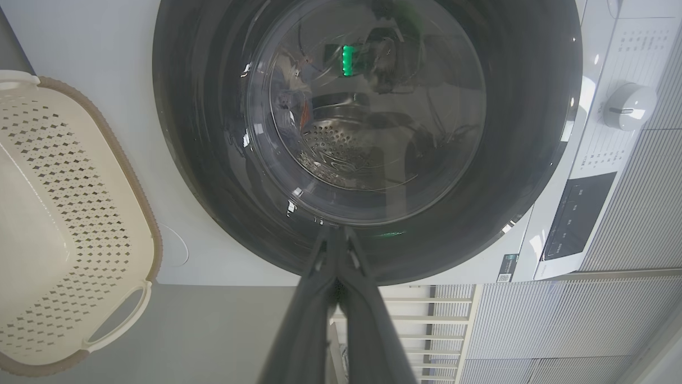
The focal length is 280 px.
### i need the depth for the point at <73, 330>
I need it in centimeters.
33.2 centimeters

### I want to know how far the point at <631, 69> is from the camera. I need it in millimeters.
309 millimeters

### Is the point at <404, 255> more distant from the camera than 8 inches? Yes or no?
yes

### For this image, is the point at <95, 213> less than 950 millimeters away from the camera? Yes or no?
yes

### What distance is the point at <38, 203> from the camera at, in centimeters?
37.2 centimeters

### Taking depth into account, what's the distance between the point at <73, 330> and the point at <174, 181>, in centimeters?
23.1 centimeters

